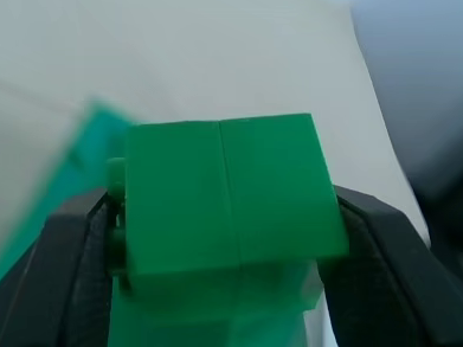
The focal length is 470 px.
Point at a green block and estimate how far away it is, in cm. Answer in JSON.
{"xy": [182, 259], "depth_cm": 8.1}
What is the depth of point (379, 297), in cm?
6.8
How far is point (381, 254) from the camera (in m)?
0.070
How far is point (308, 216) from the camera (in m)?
0.084
